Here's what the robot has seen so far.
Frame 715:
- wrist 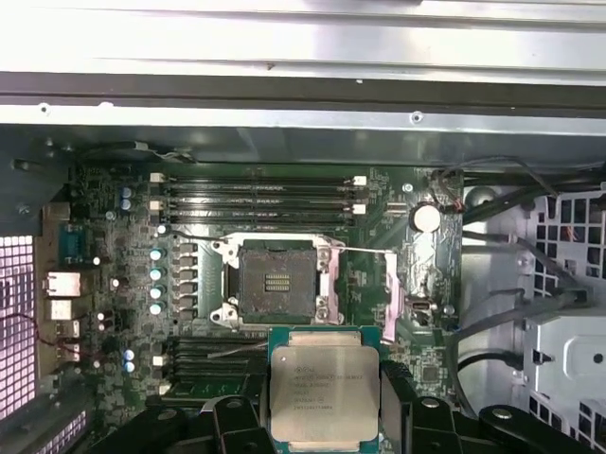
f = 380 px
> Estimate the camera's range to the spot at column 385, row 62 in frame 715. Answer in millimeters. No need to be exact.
~304 mm
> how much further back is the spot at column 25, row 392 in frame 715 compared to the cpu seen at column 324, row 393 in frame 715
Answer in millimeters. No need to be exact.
~104 mm
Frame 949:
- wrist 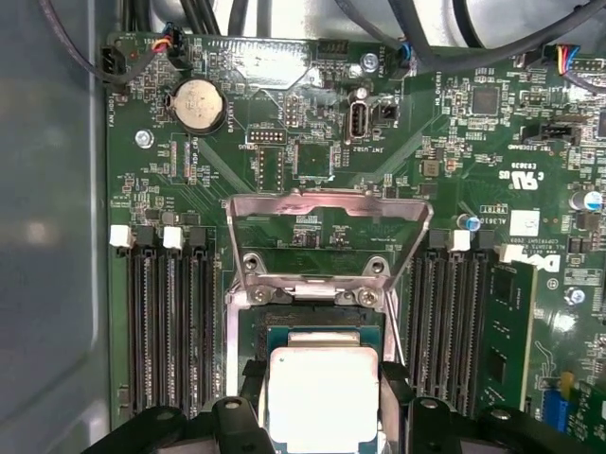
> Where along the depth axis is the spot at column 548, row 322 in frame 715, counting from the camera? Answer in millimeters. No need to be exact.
~214 mm
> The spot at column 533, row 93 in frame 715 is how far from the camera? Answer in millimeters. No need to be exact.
~141 mm
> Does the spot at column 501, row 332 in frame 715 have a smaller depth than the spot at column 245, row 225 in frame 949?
no
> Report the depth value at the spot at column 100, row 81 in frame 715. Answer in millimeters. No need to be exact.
~137 mm
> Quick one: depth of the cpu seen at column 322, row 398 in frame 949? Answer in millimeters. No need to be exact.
~140 mm
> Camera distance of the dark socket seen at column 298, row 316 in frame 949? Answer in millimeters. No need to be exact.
~157 mm
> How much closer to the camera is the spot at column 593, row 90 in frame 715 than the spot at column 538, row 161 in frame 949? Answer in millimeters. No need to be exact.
26 mm
